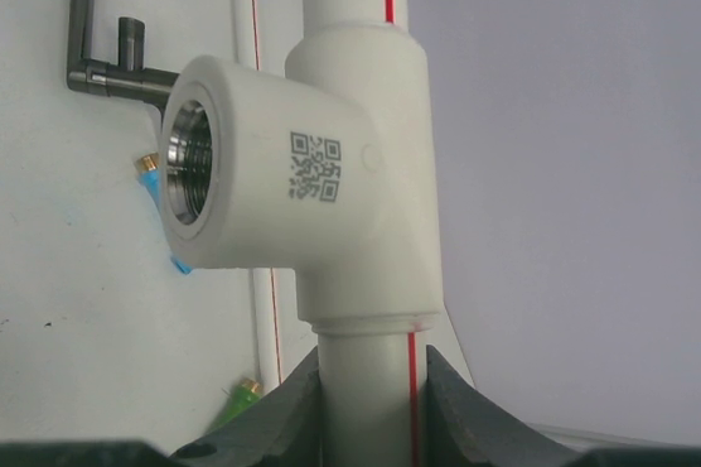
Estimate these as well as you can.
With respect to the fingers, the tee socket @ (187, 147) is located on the left.
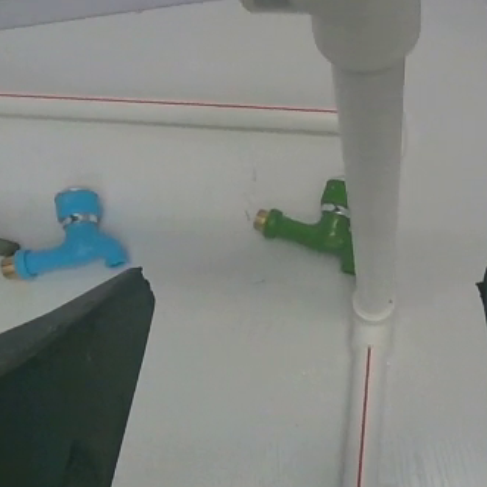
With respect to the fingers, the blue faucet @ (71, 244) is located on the left.
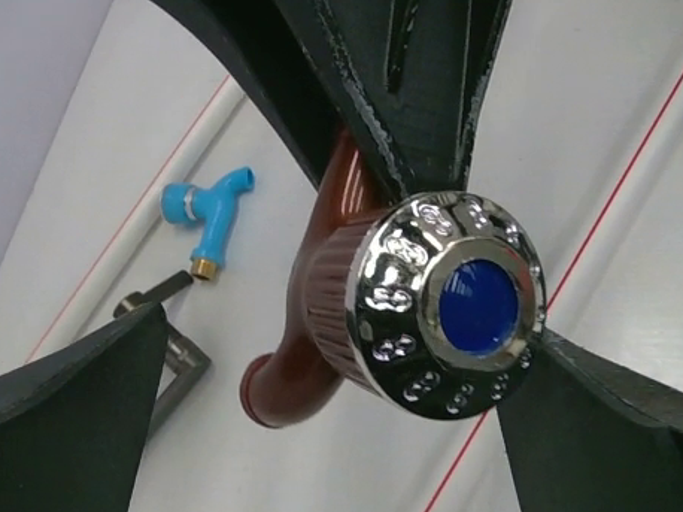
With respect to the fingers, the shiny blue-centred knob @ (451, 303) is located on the right.
